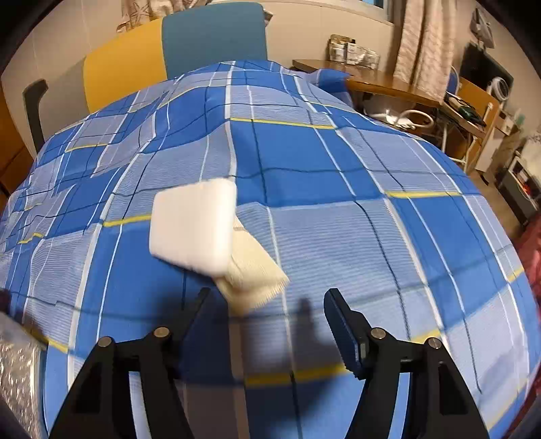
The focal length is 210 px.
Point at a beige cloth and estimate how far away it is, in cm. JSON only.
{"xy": [254, 279], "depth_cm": 13.3}
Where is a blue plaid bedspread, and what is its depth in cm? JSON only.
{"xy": [355, 205], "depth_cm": 20.1}
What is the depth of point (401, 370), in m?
0.060
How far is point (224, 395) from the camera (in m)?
0.110
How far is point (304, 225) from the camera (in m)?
0.187
